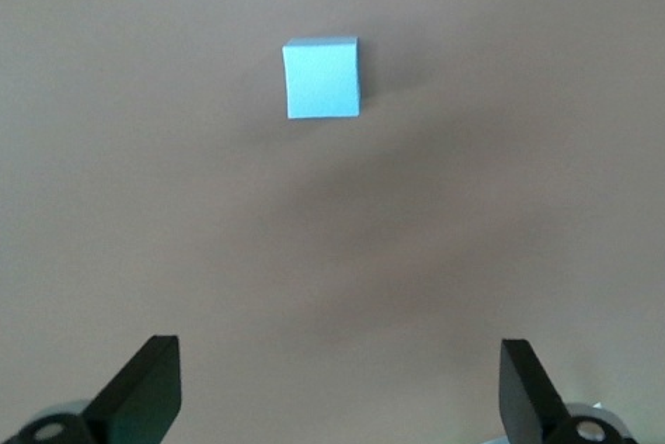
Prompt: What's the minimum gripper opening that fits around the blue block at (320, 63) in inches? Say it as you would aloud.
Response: two inches

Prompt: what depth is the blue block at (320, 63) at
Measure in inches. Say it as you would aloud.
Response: seventeen inches

